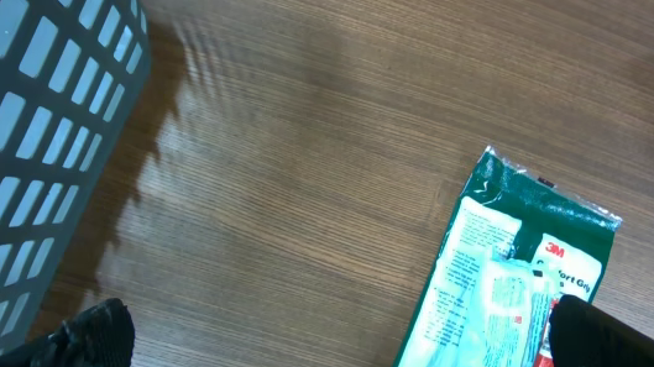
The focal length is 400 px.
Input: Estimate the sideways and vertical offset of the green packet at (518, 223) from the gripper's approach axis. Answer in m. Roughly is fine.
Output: Right by 0.14 metres / down by 0.10 metres.
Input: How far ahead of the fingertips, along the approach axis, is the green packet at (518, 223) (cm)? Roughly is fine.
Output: 20 centimetres.
